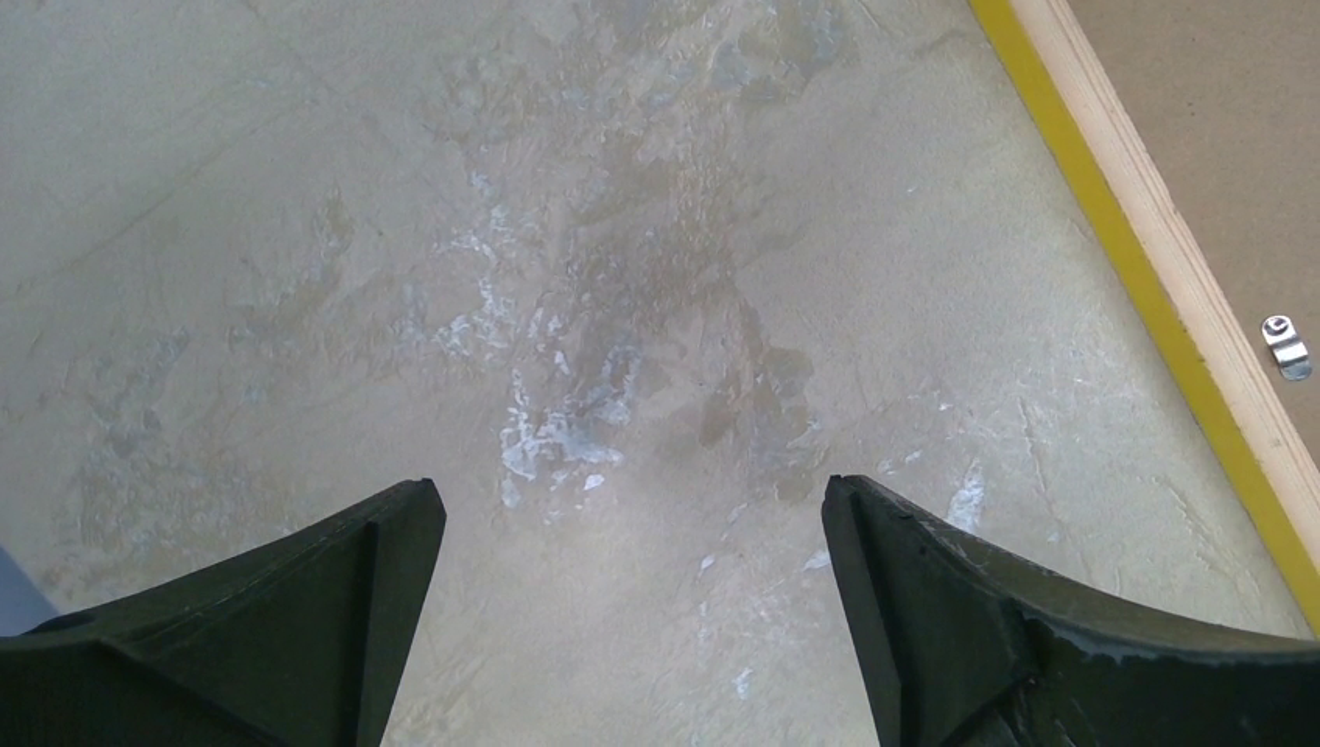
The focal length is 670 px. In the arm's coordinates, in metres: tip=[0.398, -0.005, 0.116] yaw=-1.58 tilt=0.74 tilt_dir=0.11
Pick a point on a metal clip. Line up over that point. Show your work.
Metal clip: at (1284, 343)
Going straight down, the gripper lands at: (676, 421)
Gap right in the picture ≈ 0.203 m
Gap up in the picture ≈ 0.031 m
Picture right, in the arm's axes = (cos(yaw), sin(yaw)) = (cos(-1.58), sin(-1.58)) = (-0.009, -1.000)
Picture up, in the arm's axes = (-sin(yaw), cos(yaw)) = (1.000, -0.009)
Move = gap right × picture right + gap up × picture up = 0.203 × (-0.009, -1.000) + 0.031 × (1.000, -0.009) = (0.029, -0.203) m
Target = tip + move = (0.398, -0.005) + (0.029, -0.203) = (0.427, -0.208) m
Length of the move = √(0.029² + (-0.203)²) = 0.205 m
Already lined up (within 0.02 m)? 0.205 ≥ 0.02, so no
